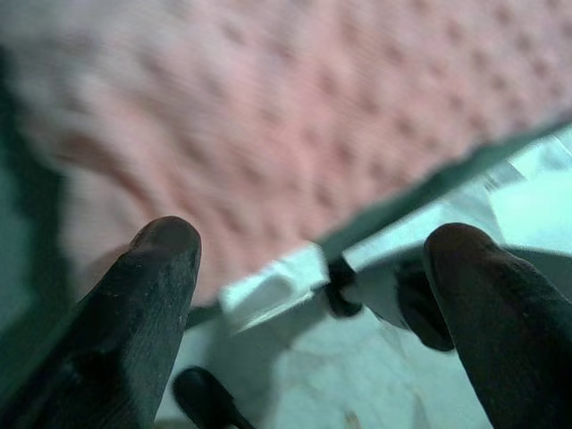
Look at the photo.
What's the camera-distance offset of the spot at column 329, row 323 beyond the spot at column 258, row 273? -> The spot at column 329, row 323 is farther by 21.3 inches.
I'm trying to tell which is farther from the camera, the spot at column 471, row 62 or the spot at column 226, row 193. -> The spot at column 471, row 62, by depth.
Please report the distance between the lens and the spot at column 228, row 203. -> About 4.9 inches.
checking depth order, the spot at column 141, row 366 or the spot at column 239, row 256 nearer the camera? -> The spot at column 141, row 366 is the nearer one.
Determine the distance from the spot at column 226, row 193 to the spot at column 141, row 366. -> It comes to 2.6 inches.
